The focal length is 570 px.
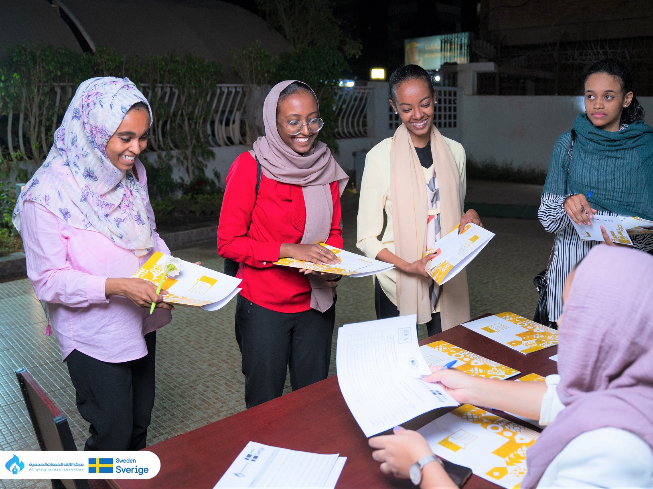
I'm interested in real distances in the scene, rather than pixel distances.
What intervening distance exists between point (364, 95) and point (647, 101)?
4.51 m

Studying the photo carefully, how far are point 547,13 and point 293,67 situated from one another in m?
6.99

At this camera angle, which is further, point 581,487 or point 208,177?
point 208,177

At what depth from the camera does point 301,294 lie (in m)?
2.00

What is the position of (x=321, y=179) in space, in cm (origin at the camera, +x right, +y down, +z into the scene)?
(-2, -23, 202)

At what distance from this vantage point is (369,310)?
13.1 ft

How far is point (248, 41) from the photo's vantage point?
33.3ft

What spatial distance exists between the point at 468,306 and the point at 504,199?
6385 mm

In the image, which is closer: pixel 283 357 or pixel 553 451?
pixel 553 451

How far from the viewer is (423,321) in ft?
6.95

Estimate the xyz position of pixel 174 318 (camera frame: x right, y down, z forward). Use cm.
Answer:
(-101, 50, 391)

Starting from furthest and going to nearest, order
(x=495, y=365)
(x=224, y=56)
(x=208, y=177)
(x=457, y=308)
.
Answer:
(x=224, y=56)
(x=208, y=177)
(x=457, y=308)
(x=495, y=365)

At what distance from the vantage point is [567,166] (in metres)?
2.10

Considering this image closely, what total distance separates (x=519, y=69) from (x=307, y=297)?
1031cm

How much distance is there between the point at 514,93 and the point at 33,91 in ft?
28.0

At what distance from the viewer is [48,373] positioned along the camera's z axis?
314 centimetres

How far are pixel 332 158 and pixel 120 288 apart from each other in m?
0.92

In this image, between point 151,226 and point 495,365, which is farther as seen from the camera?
point 151,226

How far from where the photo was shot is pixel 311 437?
1259 millimetres

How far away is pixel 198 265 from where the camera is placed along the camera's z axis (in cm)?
177

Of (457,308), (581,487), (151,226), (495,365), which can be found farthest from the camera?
(457,308)

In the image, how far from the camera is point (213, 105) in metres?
7.69

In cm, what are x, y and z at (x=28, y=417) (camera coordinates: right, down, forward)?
(-139, 81, 278)
